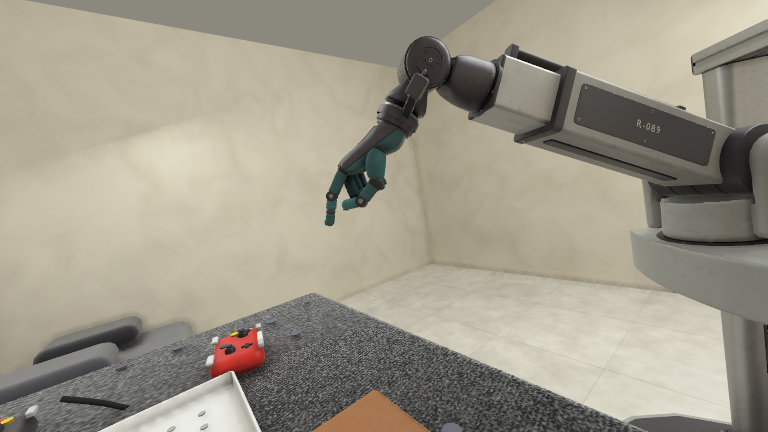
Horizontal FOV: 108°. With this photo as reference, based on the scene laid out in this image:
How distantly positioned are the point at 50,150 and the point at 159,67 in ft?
3.072

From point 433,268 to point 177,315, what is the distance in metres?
2.742

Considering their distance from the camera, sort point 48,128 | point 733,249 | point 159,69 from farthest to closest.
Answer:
1. point 159,69
2. point 48,128
3. point 733,249

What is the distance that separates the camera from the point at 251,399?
52.8 cm

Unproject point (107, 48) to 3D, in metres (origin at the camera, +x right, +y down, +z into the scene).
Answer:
(-2.023, -1.226, 2.071)

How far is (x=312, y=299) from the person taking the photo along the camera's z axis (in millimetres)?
1048

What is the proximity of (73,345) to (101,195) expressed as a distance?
3.238ft

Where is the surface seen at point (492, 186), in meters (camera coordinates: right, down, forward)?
(1.170, -0.318, 3.052)

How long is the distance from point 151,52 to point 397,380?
2975 millimetres

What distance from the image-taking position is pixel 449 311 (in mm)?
2392

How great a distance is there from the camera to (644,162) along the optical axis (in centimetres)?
45.4

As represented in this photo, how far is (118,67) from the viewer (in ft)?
6.897

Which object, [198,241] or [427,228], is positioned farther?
[427,228]

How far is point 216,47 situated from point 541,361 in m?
3.414

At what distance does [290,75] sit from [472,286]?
2836 millimetres

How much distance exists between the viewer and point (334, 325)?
2.591 ft

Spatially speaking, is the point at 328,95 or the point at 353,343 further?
the point at 328,95

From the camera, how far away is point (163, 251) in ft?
7.250

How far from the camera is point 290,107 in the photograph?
2872mm

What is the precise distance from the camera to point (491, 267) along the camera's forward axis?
323.9 centimetres

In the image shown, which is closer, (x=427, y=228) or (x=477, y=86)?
(x=477, y=86)

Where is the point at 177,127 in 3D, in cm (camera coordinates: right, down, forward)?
(-167.8, -71.9, 230.0)

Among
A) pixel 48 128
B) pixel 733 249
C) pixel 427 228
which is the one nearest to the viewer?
pixel 733 249
